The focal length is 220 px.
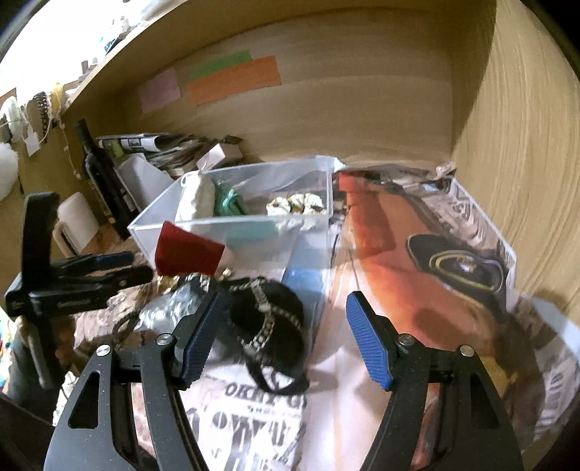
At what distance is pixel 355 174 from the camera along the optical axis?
0.414 meters

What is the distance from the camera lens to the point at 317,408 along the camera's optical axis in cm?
12.2

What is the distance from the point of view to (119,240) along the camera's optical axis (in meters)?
0.405

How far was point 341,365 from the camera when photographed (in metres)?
0.147

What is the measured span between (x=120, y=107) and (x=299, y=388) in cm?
74.0

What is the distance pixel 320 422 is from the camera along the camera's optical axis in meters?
0.113

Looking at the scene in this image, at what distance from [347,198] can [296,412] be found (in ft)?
1.031

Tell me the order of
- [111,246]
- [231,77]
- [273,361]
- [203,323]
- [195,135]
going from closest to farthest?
1. [203,323]
2. [273,361]
3. [231,77]
4. [111,246]
5. [195,135]

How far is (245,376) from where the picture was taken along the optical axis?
0.153 metres

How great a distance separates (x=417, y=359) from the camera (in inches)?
2.35

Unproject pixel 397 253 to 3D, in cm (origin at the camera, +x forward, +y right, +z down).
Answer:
(23.8, 13.2, 1.7)

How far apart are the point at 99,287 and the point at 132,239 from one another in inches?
11.69

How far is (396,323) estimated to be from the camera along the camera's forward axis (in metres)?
0.161

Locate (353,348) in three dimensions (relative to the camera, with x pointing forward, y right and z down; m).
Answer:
(0.157, 0.054, 0.087)

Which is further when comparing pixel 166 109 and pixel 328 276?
pixel 166 109

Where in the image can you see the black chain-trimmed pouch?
[268,326]

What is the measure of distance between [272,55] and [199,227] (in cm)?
34.1

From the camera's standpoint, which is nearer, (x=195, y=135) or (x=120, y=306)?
(x=120, y=306)
